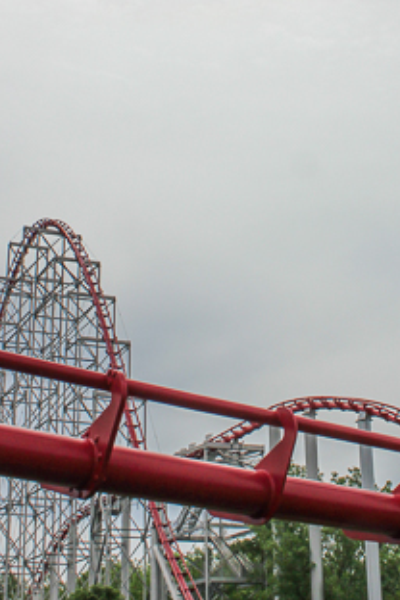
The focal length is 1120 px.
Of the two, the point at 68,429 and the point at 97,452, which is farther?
the point at 68,429

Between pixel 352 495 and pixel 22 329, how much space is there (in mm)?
24190

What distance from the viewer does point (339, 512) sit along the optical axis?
610 cm

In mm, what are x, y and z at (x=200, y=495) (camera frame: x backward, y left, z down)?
(-5777, -10, 953)

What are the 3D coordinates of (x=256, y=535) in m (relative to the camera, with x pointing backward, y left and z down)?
(-34.93, -1.73, 6.95)

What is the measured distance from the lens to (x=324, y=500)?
6.03 m

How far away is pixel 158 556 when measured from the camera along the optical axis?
3051cm

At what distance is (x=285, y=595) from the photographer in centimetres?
3122

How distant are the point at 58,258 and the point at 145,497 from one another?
24.0 meters

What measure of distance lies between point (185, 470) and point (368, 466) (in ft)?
63.7

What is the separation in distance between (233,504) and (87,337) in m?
23.5

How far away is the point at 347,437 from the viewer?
606 centimetres

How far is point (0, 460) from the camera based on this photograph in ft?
17.5

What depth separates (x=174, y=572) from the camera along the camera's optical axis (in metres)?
28.9

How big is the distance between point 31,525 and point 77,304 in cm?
561

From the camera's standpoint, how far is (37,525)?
29.4m

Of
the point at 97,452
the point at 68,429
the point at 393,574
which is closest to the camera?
the point at 97,452

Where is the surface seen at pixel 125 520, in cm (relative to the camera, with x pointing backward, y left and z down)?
(-3053, 190, 564)

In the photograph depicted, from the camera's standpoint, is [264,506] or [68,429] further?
[68,429]

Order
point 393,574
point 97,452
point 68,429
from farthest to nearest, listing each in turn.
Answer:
point 393,574
point 68,429
point 97,452

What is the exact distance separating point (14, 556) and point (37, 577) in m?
0.80

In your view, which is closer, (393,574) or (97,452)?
(97,452)

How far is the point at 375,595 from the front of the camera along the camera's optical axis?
24058mm
